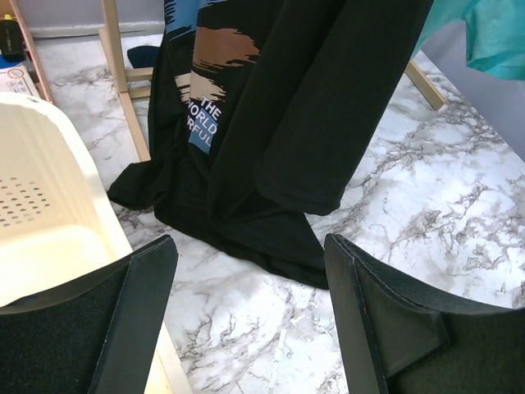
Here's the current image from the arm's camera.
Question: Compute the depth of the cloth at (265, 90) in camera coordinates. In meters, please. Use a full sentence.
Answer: The photo places the cloth at (265, 90) at a depth of 0.262 m.

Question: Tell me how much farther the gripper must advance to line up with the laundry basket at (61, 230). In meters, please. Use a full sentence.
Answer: Only counting the approach direction, the laundry basket at (61, 230) is forward of the fingertip plane by 0.124 m.

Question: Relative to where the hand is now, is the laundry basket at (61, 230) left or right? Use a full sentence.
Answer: Horizontally, the laundry basket at (61, 230) is offset from the gripper to the left.

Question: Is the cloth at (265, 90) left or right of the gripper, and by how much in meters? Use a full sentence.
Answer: Measured sideways from the fingers, the position of the cloth at (265, 90) is 0.008 m to the right.

